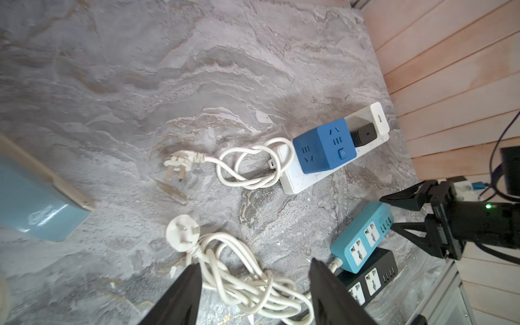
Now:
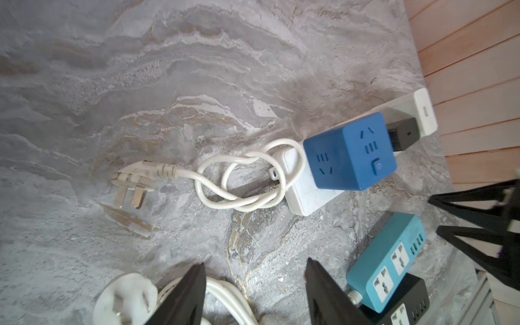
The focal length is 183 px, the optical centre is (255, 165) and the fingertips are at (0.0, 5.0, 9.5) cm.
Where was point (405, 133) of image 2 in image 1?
[365, 133]
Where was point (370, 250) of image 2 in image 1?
[349, 227]
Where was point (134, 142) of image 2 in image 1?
[175, 138]
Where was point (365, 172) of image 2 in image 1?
[334, 157]
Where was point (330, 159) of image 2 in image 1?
[311, 150]
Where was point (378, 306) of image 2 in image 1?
[355, 269]
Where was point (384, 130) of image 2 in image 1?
[346, 130]
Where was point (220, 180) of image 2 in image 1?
[233, 167]
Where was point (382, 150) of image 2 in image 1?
[345, 143]
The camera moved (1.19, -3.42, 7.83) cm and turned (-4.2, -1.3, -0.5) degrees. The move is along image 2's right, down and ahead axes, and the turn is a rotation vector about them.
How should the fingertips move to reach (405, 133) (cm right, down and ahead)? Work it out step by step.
Same point in image 1: (365, 133)
Lens distortion: small
Corrected for the turn = (365, 133) rotated by (4.2, 1.3, 0.5) degrees = (373, 119)
Disparity in x = 373 - 405 = -32 px
Pixels from centre = 373 - 255 = 118 px
Depth = (focal length * move right - pixels from centre * move ahead) / disparity = (183 * 1.19 - 118 * 7.83) / (-32) = (217.77 - 923.94) / (-32) = -706.17 / (-32) = 22.1 cm
Right of the camera ~ 18.3 cm
Down from the camera ~ -3.7 cm
Offset = (right, down, depth) - fingertips = (18.3, -3.7, 22.1) - (0.0, 5.0, 9.5) = (18.3, -8.7, 12.6) cm
Would the fingertips close on that exact spot? no
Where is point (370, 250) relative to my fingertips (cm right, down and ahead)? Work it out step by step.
Same point in image 1: (349, 227)
Lens distortion: small
Corrected for the turn = (349, 227) rotated by (4.2, 1.3, 0.5) degrees = (352, 214)
Disparity in y = 214 - 250 = -36 px
Pixels from centre = 214 - 165 = 49 px
Depth = (focal length * move down - pixels from centre * move ahead) / disparity = (183 * (-3.42) - 49 * 7.83) / (-36) = (-625.86 - 383.67) / (-36) = -1009.53 / (-36) = 28.0 cm
Right of the camera ~ 17.7 cm
Down from the camera ~ 12.2 cm
Offset = (right, down, depth) - fingertips = (17.7, 12.2, 28.0) - (0.0, 5.0, 9.5) = (17.7, 7.2, 18.5) cm
Would the fingertips close on that exact spot? no
